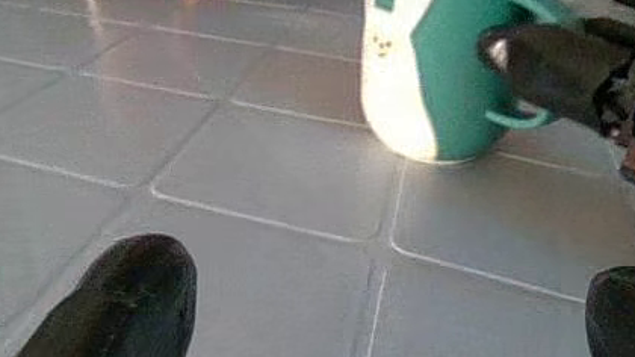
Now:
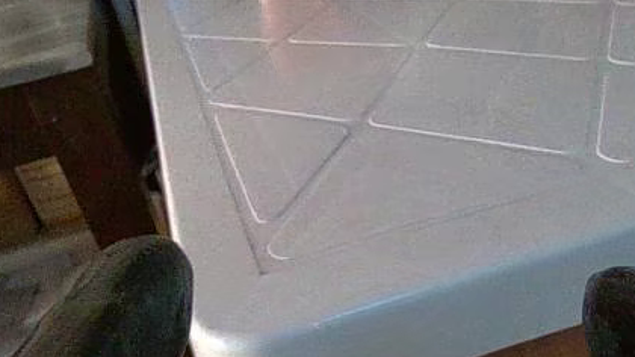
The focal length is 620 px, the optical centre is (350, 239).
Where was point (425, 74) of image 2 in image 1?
[410, 312]
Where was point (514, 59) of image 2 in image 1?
[545, 289]
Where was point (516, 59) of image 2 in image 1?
[547, 290]
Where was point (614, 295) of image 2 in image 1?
on the gripper
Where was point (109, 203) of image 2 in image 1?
out of view
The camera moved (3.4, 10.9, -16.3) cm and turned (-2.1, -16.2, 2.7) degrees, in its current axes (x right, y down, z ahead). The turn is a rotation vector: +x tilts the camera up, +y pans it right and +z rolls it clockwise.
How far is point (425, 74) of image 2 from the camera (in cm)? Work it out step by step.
Match in image 1: (410, 312)
Lens distortion: small
With the camera's turn undone = (410, 312) rotated by (2.1, 16.2, -2.7) degrees = (600, 286)
Parallax in y = 286 - 74 = 212 px
Pixels from centre = 286 - 239 = 47 px
Depth = (focal length * move down - pixels from centre * move ahead) / parallax = (620 * 10.9 - 47 * (-16.3)) / 212 = (6758 - (-766.1)) / 212 = 7524.1 / 212 = 35.5 cm
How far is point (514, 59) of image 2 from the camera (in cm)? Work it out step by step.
Match in image 1: (545, 289)
Lens distortion: small
With the camera's turn undone = (545, 289) rotated by (2.1, 16.2, -2.7) degrees = (764, 257)
Parallax in x = 764 - 514 = 250 px
Pixels from centre = 764 - 350 = 414 px
Depth = (focal length * move right - pixels from centre * move ahead) / parallax = (620 * 3.4 - 414 * (-16.3)) / 250 = (2108 - (-6748.2)) / 250 = 8856.2 / 250 = 35.4 cm
